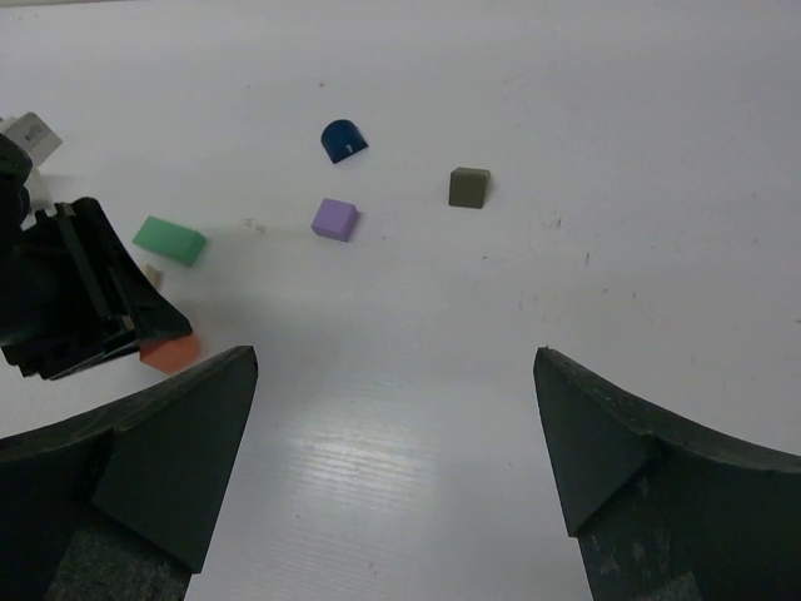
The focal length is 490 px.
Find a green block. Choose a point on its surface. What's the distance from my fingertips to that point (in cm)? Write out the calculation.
Where the fingertips would meet: at (392, 360), depth ≈ 14.9 cm
Green block: at (159, 237), depth ≈ 43.3 cm
Ahead = object depth - fingertip depth = 43.3 - 14.9 = 28.4 cm
Right of the fingertips ≈ -21.8 cm
Down from the fingertips ≈ -7.2 cm
Distance = sqrt(ahead^2 + right^2 + down^2) = sqrt(28.4^2 + (-21.8)^2 + (-7.2)^2) = 36.5 cm
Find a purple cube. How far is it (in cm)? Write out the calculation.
Position in the image: (334, 219)
Edges: (330, 237), (339, 200)
Span in pixels = sqrt((339 - 330)^2 + (237 - 200)^2) = 38 px
Actual span ≈ 3.3 cm
Distance from the camera = focal length * actual span / span in pixels = 490 * 3.3 / 38 = 42.6 cm
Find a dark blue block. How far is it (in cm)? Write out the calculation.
Position in the image: (343, 140)
Edges: (324, 148), (357, 130)
Span in pixels = sqrt((357 - 324)^2 + (148 - 130)^2) = 38 px
Actual span ≈ 3.4 cm
Distance from the camera = focal length * actual span / span in pixels = 490 * 3.4 / 38 = 43.8 cm
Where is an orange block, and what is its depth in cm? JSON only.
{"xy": [170, 356], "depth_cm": 37.8}
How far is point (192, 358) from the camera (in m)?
0.393
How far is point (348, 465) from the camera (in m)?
0.345
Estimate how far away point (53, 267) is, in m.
0.283
